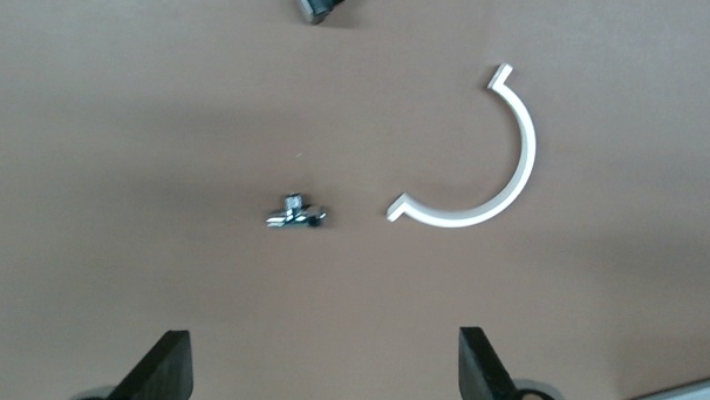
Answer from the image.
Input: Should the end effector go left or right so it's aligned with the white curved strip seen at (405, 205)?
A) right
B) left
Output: A)
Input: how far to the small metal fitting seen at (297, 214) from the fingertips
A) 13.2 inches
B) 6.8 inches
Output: A)
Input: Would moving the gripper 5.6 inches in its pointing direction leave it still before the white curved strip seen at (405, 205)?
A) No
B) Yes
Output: B)
